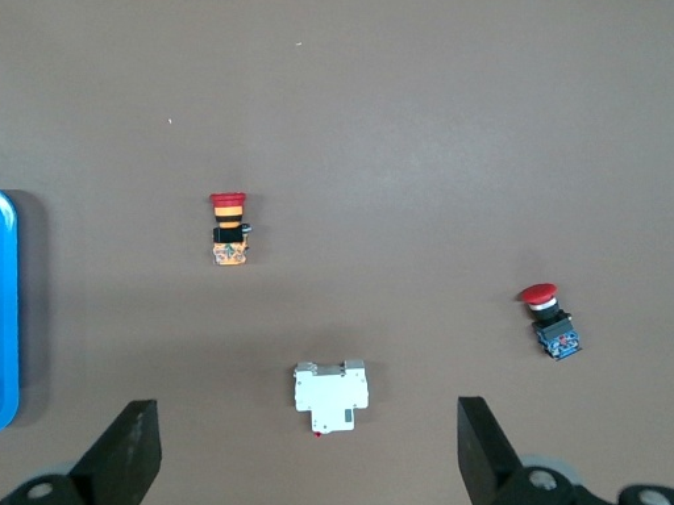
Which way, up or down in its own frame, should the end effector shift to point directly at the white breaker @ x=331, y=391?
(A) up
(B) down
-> B
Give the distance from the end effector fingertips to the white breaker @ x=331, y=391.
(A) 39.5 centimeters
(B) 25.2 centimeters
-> A
